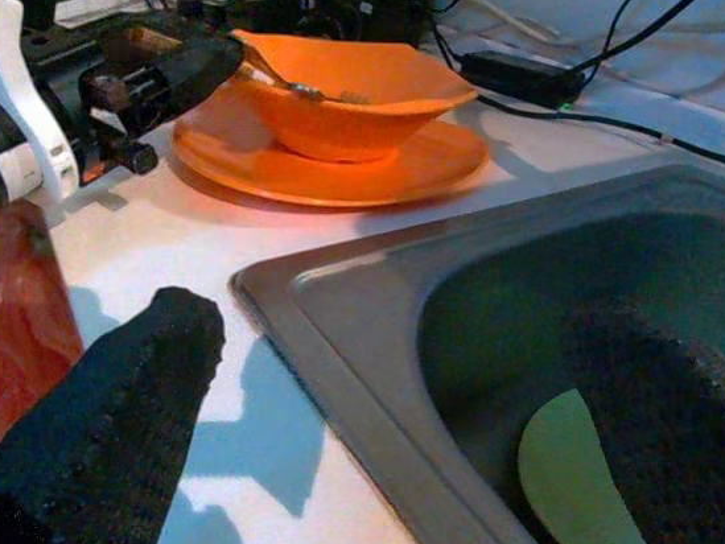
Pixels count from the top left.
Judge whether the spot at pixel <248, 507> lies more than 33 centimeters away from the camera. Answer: No
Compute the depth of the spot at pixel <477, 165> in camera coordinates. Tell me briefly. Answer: Maybe 37.3 centimeters.
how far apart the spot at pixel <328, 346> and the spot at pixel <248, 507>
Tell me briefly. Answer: Around 7.6 centimeters, point to point.
